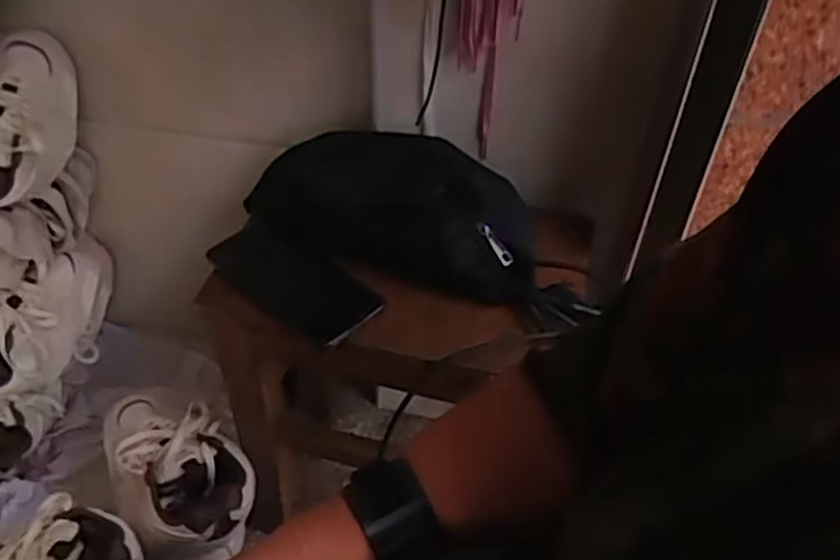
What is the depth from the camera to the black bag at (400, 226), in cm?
67.5
